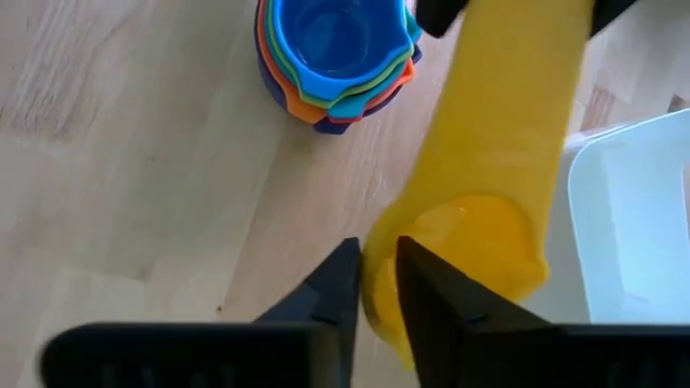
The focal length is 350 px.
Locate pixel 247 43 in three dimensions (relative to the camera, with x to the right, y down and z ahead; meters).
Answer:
(-0.062, -0.095, 0.215)

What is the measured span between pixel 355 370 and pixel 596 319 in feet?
0.745

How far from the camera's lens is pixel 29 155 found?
18.7 cm

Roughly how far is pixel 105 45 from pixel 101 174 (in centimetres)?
7.2

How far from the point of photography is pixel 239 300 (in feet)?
0.735

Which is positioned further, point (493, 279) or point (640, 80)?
point (640, 80)

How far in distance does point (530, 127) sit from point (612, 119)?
293mm

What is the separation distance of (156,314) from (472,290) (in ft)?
0.675

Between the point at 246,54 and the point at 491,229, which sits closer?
the point at 491,229

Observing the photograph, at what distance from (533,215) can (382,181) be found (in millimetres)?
155

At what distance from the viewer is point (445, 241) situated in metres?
0.102

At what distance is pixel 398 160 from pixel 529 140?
0.530 feet

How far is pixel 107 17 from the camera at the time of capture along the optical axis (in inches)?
7.59

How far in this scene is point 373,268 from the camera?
9.7 cm

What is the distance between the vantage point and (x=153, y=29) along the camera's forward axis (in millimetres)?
200

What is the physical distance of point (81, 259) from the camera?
197 mm

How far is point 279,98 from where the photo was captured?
0.665 ft

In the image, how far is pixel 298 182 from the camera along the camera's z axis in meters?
0.230

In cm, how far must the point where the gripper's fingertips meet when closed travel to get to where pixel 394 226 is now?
1.9

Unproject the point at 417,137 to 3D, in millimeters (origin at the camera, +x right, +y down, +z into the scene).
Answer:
(50, -43, 252)

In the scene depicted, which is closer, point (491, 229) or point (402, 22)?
point (491, 229)

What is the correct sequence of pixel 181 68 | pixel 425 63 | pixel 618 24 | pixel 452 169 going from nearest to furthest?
pixel 452 169
pixel 181 68
pixel 425 63
pixel 618 24

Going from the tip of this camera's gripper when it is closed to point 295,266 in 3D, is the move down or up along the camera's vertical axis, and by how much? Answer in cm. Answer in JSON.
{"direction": "down", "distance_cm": 2.7}

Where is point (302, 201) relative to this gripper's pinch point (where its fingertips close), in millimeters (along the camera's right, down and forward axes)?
(-40, -17, 122)

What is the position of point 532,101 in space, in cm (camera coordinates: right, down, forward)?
(4.6, -2.4, 8.7)

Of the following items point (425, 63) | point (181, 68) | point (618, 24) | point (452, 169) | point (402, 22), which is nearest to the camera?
point (452, 169)

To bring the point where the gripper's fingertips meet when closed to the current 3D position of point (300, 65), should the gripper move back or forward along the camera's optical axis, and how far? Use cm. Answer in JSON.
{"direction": "forward", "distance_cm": 5.3}
